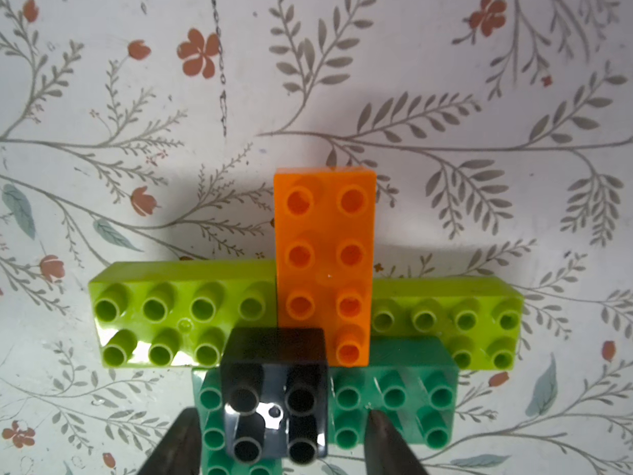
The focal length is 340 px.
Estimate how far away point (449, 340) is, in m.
0.135
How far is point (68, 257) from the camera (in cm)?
15.6
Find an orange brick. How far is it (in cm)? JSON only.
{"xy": [325, 200], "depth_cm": 10.8}
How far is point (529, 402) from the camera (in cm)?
16.9
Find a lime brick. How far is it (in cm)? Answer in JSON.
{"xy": [169, 309], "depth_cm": 11.9}
